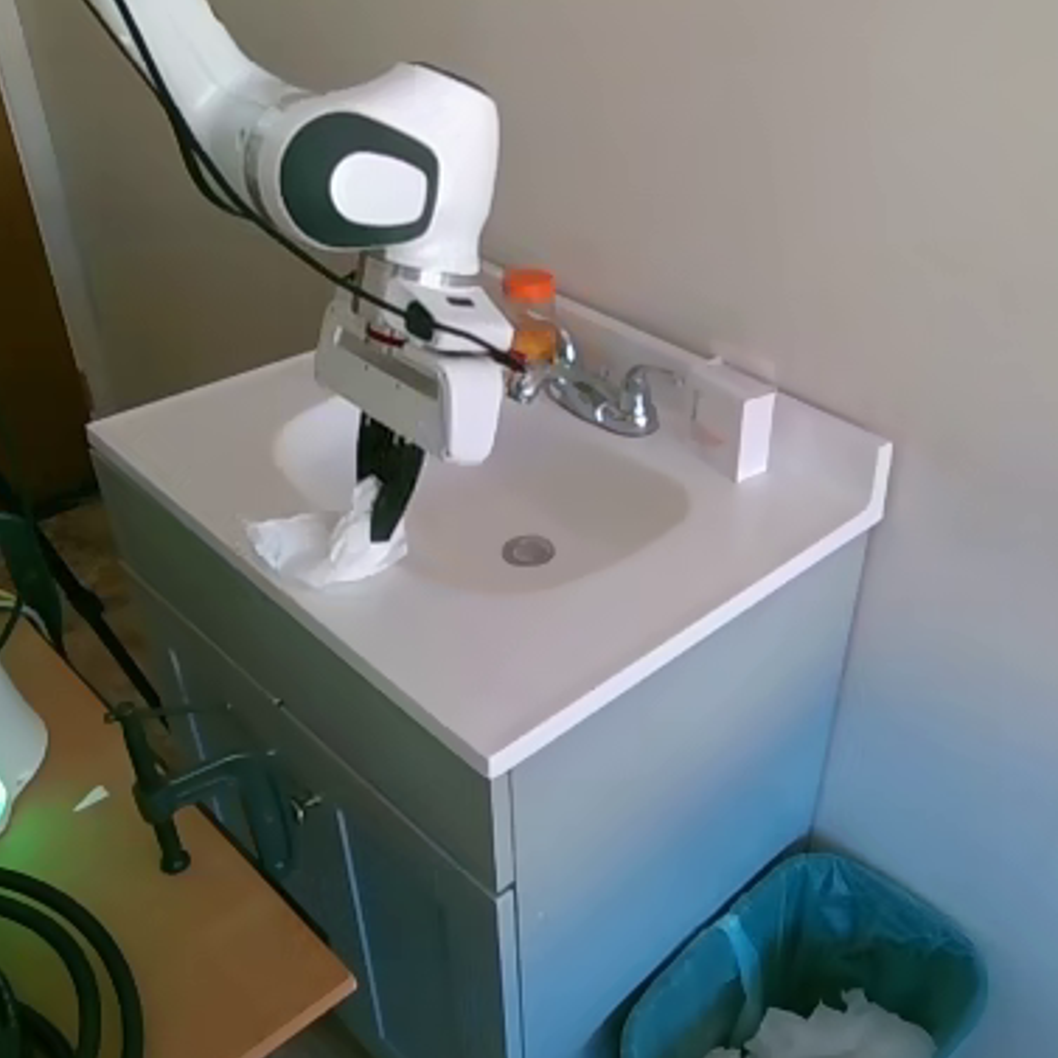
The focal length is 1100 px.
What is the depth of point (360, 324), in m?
0.848
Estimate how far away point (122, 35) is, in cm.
68.8
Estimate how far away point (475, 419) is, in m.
0.786
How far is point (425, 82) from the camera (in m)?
0.736
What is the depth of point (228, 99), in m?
0.736
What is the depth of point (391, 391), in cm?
82.7
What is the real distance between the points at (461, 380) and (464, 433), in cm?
3.8
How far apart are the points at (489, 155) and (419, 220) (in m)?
0.080
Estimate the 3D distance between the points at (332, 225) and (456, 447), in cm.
16.8
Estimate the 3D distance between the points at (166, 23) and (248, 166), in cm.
9.7
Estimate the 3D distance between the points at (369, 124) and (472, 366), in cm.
16.9
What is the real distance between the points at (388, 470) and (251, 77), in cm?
28.7
